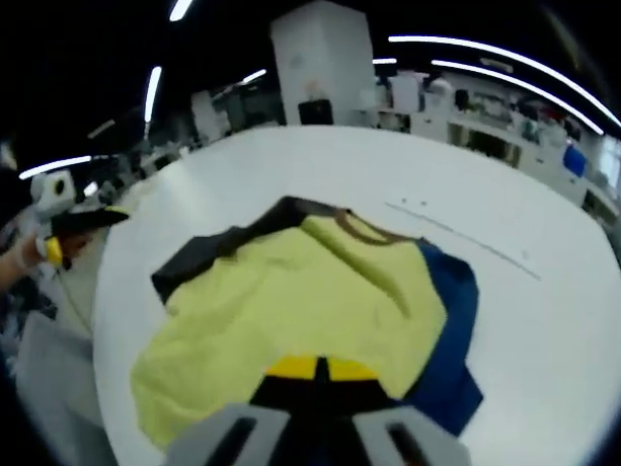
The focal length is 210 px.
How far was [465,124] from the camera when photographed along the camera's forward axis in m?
1.530

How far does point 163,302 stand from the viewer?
23.5 centimetres

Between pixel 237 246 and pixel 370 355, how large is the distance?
0.223m

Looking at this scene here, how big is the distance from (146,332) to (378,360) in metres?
0.281

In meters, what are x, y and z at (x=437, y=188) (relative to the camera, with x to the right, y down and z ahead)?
(0.260, -0.098, 0.379)

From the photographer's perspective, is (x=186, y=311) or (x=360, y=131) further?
(x=360, y=131)

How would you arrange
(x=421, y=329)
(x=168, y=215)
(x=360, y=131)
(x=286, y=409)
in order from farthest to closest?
(x=360, y=131) > (x=168, y=215) > (x=421, y=329) > (x=286, y=409)

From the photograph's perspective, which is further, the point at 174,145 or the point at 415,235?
the point at 174,145

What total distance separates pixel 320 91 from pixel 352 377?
9.313 feet

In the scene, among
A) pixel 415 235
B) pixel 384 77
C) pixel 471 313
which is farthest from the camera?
pixel 384 77

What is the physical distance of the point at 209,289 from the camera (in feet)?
0.784

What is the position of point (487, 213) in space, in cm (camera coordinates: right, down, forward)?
(33.1, -4.8, 29.7)

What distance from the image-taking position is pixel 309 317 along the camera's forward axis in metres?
0.193

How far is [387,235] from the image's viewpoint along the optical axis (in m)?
0.274

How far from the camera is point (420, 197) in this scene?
35.7 cm

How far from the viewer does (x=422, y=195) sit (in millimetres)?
362

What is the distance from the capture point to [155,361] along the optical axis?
137mm

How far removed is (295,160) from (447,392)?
0.630m

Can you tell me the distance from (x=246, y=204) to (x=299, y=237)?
183mm

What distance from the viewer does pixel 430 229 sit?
0.923ft

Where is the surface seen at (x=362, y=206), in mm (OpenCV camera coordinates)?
(87, -46, 352)

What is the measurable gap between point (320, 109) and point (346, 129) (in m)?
1.603

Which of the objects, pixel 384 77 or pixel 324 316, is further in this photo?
pixel 384 77
